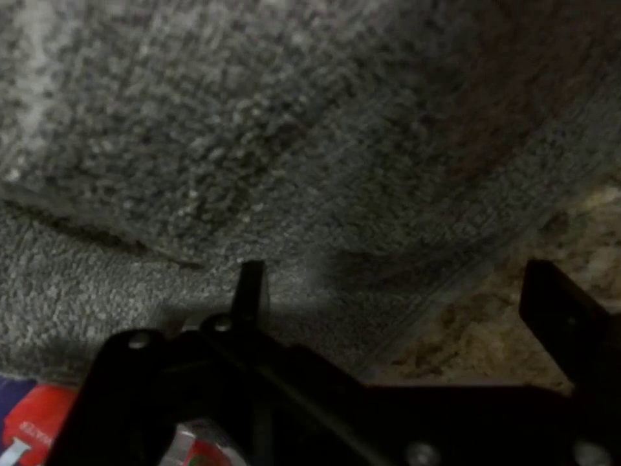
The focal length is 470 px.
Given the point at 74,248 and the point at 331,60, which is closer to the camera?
the point at 331,60

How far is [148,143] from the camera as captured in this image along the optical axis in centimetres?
9.0

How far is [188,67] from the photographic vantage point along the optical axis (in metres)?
0.084

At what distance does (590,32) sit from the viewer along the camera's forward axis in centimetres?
11.6

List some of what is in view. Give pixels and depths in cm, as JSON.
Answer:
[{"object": "grey towel", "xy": [202, 149], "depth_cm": 9.4}]

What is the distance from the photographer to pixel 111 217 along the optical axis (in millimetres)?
107

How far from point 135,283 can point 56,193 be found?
0.227 feet

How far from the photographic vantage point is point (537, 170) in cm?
13.8

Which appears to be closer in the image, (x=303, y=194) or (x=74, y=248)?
(x=303, y=194)

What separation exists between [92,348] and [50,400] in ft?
0.059

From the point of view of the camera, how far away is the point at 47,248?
14.5 cm

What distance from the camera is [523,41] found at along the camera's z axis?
10.6 cm

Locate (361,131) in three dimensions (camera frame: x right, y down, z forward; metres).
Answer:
(0.011, -0.023, 0.106)

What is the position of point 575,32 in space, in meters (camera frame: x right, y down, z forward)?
(0.063, -0.048, 0.113)

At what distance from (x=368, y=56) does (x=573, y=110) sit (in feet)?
0.242

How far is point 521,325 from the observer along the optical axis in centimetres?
18.0

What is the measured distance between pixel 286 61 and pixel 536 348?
0.153m

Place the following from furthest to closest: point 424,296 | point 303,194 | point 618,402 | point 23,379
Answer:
point 424,296 → point 23,379 → point 303,194 → point 618,402
